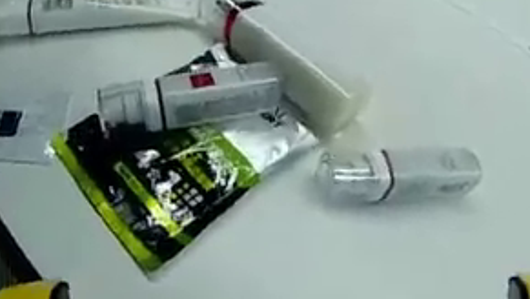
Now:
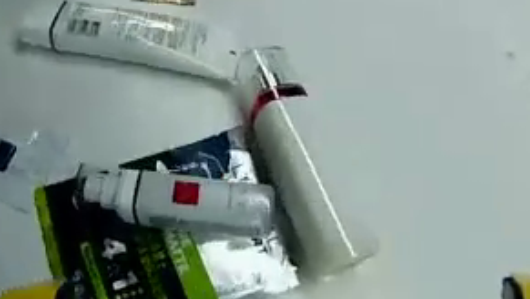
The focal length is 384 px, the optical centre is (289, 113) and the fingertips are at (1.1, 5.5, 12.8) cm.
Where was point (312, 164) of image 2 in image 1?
[292, 44]
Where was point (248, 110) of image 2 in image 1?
[220, 34]
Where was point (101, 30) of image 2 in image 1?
[74, 3]
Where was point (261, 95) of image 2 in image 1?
[228, 15]
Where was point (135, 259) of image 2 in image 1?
[172, 159]
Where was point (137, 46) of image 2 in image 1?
[108, 10]
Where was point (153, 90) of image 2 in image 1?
[130, 41]
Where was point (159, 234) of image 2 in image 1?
[185, 132]
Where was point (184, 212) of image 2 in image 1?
[207, 93]
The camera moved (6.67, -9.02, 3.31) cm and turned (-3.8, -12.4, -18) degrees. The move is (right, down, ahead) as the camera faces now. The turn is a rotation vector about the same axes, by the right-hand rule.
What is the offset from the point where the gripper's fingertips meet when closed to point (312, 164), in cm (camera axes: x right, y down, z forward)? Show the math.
In image 1: (292, 44)
Lens distortion: small
With the camera's turn undone = (292, 44) rotated by (3.8, 12.4, 18) degrees = (402, 33)
Parallax in y = 33 - 164 = -131 px
Pixels from centre = 33 - 113 = -80 px
Depth = (focal length * move down - pixels from centre * move ahead) / parallax = (384 * (-9.02) - (-80) * 3.31) / (-131) = (-3463.68 - (-264.8)) / (-131) = -3198.88 / (-131) = 24.4 cm
Right of the camera = (x - centre x) * depth / focal length = (312 - 289) * 24.4 / 384 = 1.5 cm
Down from the camera = (y - centre y) * depth / focal length = (164 - 113) * 24.4 / 384 = 3.2 cm
Offset = (right, down, depth) - fingertips = (1.5, 3.2, 24.4) - (1.1, 5.5, 12.8) = (0.4, -2.3, 11.6) cm
Would closing now pinch that exact spot? no
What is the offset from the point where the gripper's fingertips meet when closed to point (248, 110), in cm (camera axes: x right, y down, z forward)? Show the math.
In image 1: (220, 34)
Lens distortion: small
With the camera's turn undone = (220, 34) rotated by (3.8, 12.4, 18) degrees = (334, 3)
Parallax in y = 3 - 110 = -107 px
Pixels from centre = 3 - 113 = -110 px
Depth = (focal length * move down - pixels from centre * move ahead) / parallax = (384 * (-9.02) - (-110) * 3.31) / (-107) = (-3463.68 - (-364.1)) / (-107) = -3099.58 / (-107) = 29.0 cm
Right of the camera = (x - centre x) * depth / focal length = (248 - 289) * 29.0 / 384 = -3.1 cm
Down from the camera = (y - centre y) * depth / focal length = (110 - 113) * 29.0 / 384 = -0.2 cm
Offset = (right, down, depth) - fingertips = (-3.1, -0.2, 29.0) - (1.1, 5.5, 12.8) = (-4.2, -5.7, 16.2) cm
Would closing now pinch that exact spot? no
